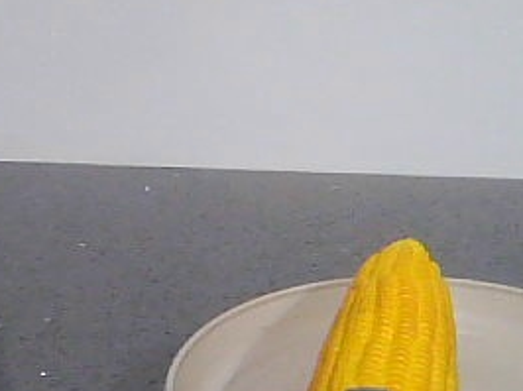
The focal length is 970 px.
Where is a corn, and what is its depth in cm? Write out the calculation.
Position in the image: (392, 338)
Edges: (314, 375), (457, 367)
Size in pixels = sqrt((457 - 314)**2 + (375 - 367)**2) = 143 px
Real size ~ 5.2 cm
Distance from the camera = focal length * real size / size in pixels = 970 * 5.2 / 143 = 35.3 cm
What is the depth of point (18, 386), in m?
0.393
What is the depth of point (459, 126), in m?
0.680
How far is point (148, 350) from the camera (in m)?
0.424
